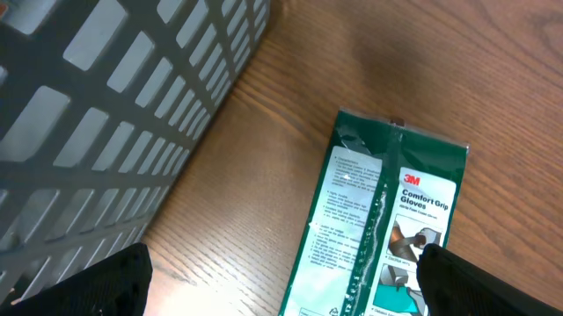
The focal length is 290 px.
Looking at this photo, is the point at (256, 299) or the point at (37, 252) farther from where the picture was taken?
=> point at (256, 299)
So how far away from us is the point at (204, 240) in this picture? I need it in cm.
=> 28.9
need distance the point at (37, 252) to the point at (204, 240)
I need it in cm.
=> 17.3
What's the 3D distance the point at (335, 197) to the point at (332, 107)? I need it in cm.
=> 9.6
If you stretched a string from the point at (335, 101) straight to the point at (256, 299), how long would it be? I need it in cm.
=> 21.9
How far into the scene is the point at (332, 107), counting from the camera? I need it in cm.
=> 30.6
